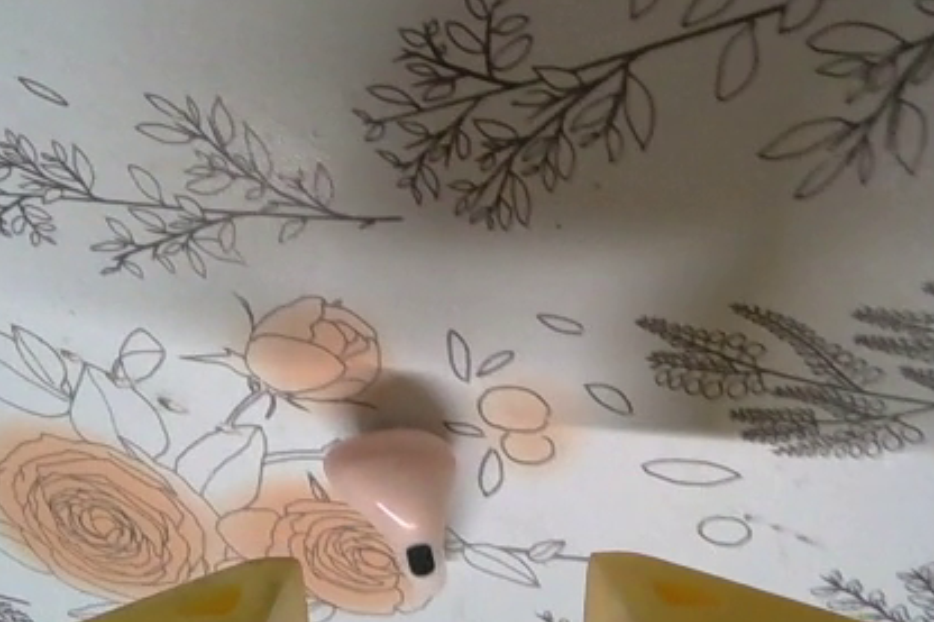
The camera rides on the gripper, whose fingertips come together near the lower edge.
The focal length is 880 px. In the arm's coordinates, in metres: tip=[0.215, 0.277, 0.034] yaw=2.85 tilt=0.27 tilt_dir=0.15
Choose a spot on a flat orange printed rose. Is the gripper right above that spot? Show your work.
Flat orange printed rose: pixel (84, 506)
Going straight down, the gripper lands at: (487, 442)
Gap right in the picture ≈ -0.064 m
Gap up in the picture ≈ -0.027 m
Picture right, in the arm's axes = (cos(yaw), sin(yaw)) = (cos(2.85), sin(2.85)) = (-0.958, 0.287)
Picture up, in the arm's axes = (-sin(yaw), cos(yaw)) = (-0.287, -0.958)
Move = gap right × picture right + gap up × picture up = -0.064 × (-0.958, 0.287) + (-0.027) × (-0.287, -0.958) = (0.069, 0.007) m
Target = tip + move = (0.215, 0.277) + (0.069, 0.007) = (0.284, 0.284) m
Distance to move = √(0.069² + 0.007²) = 0.069 m
Lined up (within 0.02 m)? 0.069 ≥ 0.02, so no
